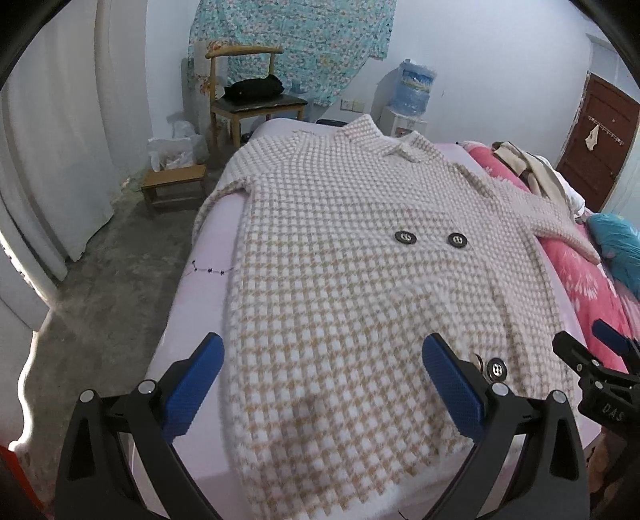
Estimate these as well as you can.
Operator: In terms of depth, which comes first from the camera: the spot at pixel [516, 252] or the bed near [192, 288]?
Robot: The closer one is the bed near [192, 288].
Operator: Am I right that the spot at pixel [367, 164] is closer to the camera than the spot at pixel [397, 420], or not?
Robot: No
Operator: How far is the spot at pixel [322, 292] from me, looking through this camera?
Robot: Its depth is about 20.8 cm.
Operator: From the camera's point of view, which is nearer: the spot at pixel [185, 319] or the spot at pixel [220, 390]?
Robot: The spot at pixel [220, 390], it seems.
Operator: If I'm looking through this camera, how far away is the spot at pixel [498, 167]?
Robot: Roughly 48.7 cm.
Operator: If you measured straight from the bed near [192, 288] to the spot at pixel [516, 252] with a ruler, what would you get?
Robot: The distance is about 43.9 cm.
